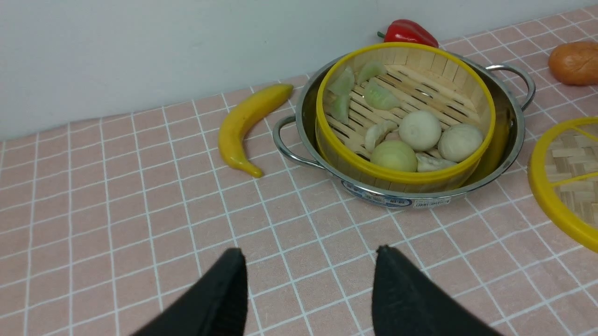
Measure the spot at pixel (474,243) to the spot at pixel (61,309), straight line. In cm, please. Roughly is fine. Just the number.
46

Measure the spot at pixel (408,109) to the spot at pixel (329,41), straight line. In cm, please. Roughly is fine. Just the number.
19

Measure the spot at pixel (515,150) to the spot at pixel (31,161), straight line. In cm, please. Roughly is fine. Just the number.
64

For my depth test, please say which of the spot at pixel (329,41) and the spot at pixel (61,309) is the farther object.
spot at pixel (329,41)

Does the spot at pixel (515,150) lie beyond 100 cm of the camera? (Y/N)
N.

